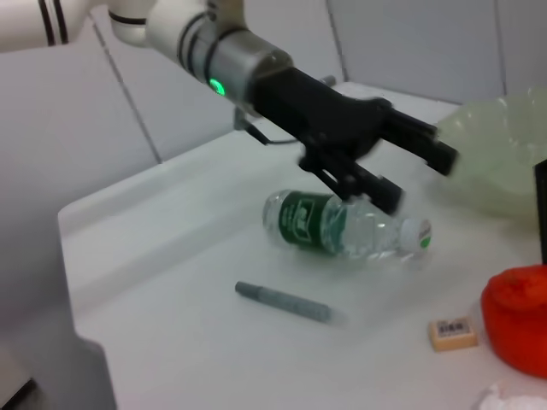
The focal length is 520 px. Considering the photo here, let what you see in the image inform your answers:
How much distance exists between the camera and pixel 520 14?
60.4cm

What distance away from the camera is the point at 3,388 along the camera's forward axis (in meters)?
1.73

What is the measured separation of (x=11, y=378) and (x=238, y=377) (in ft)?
5.30

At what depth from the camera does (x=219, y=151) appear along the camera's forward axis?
0.90m

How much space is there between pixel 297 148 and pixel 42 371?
2.204 ft

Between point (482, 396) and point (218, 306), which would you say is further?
point (218, 306)

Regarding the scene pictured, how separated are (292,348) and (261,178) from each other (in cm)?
35.3

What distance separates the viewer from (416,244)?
18.52 inches

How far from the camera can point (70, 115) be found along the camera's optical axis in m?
0.86

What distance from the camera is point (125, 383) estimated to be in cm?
46.3

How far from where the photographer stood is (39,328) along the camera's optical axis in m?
0.97

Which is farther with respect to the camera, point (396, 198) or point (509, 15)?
point (509, 15)

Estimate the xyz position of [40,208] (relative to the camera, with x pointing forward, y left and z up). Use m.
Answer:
(0.893, 0.408, -0.004)

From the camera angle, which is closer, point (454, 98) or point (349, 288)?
point (349, 288)

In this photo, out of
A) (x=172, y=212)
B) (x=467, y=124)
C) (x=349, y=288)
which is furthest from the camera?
(x=172, y=212)

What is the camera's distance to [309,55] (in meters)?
0.99

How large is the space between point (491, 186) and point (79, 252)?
20.99 inches

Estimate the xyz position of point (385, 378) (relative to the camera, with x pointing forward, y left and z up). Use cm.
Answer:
(38.5, -7.9, -12.8)

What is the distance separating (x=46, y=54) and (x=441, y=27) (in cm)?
59.9

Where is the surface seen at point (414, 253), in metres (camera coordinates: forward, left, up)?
(0.499, -0.130, -0.045)

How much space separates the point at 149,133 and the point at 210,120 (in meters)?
0.12

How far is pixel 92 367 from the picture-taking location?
1.05 meters

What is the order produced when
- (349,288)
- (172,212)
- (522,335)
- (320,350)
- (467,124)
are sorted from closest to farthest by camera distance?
(522,335) → (320,350) → (349,288) → (467,124) → (172,212)
